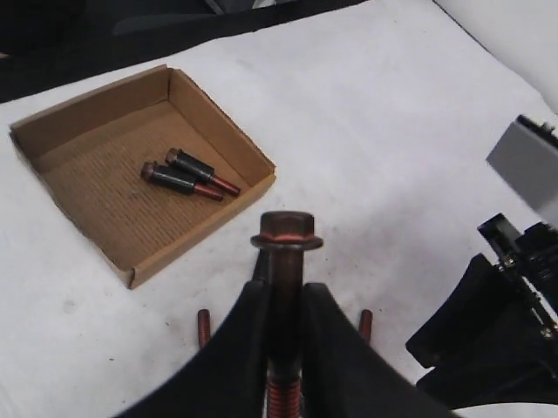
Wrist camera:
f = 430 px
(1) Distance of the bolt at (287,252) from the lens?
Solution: Around 110 millimeters
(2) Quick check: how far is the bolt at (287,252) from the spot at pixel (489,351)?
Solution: Around 155 millimeters
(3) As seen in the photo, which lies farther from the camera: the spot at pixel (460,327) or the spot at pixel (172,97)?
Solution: The spot at pixel (172,97)
